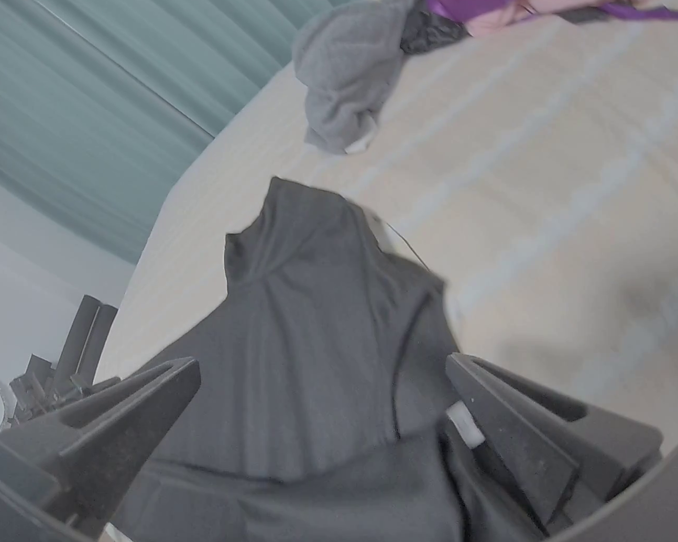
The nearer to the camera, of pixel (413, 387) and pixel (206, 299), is pixel (413, 387).
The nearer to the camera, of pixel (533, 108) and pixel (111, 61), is pixel (533, 108).
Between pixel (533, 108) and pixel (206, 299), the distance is 45.1 centimeters.
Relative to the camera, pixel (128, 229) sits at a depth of 184.6 centimeters.
